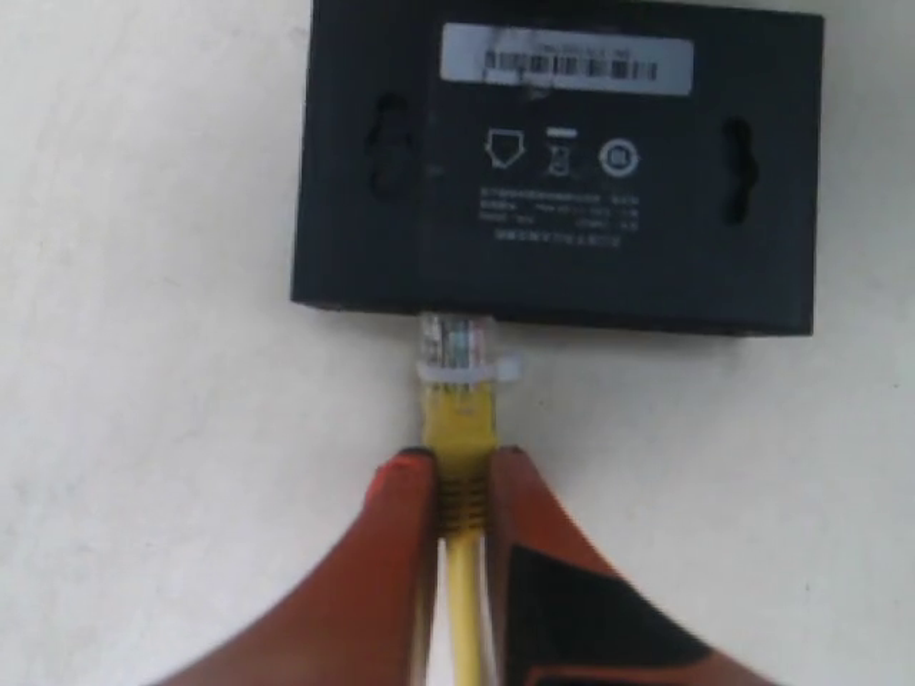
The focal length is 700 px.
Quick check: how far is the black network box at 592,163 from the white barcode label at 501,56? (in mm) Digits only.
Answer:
21
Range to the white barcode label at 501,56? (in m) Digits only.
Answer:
0.107
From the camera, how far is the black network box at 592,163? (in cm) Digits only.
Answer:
10.6
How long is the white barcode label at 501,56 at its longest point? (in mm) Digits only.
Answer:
38
